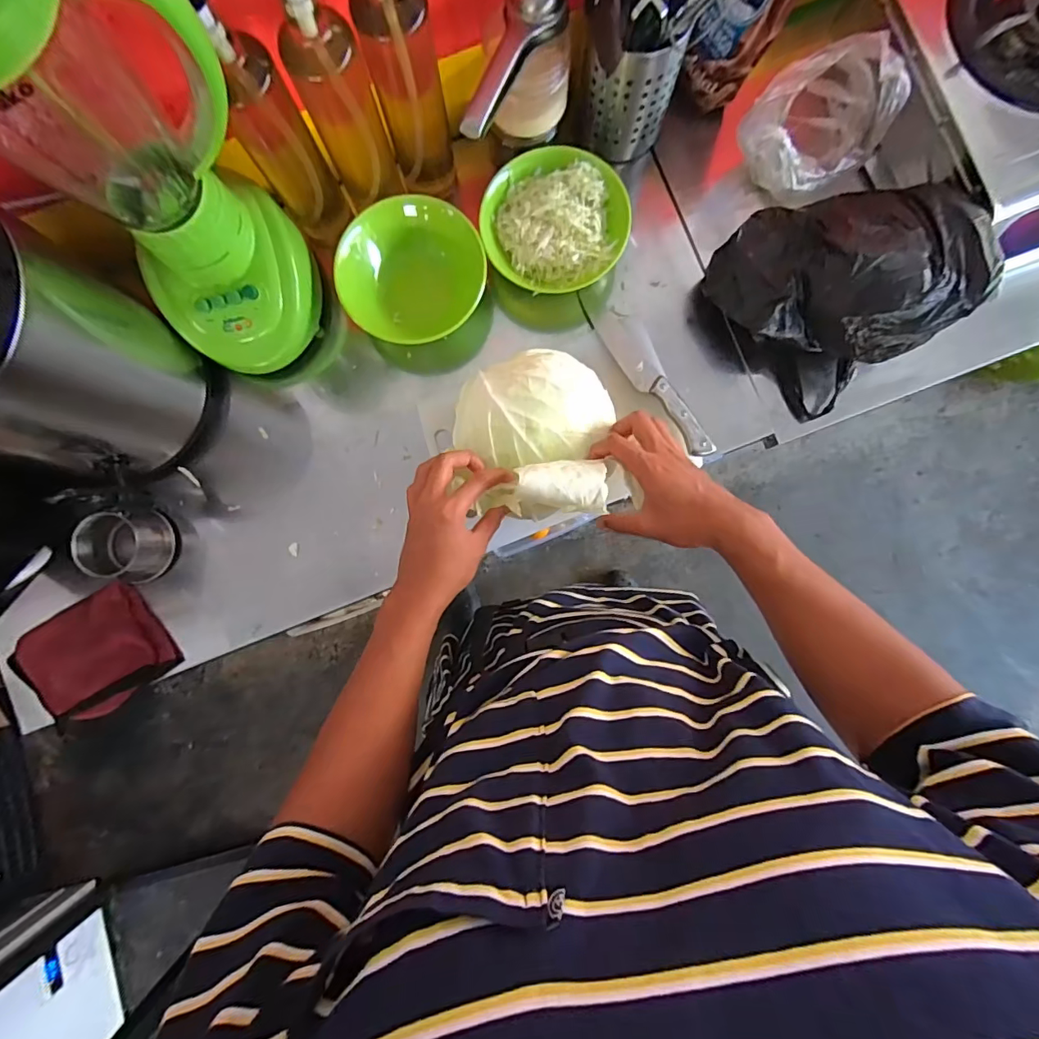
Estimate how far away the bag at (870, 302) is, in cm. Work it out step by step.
Opposite edges: (748, 365), (980, 206)
Physical size ≈ 31.9 cm
Size in the image = √((980 - 748)² + (365 - 206)²) = 281 px
Focal length ≈ 490 px
Depth = focal length · physical size / size in the image = 490 · 31.9 / 281 = 55.6 cm
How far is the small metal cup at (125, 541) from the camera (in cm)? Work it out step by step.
Opposite edges: (68, 548), (182, 545)
Physical size ≈ 13.9 cm
Size in the image = √((182 - 68)² + (548 - 545)²) = 114 px
Depth = focal length · physical size / size in the image = 490 · 13.9 / 114 = 59.7 cm
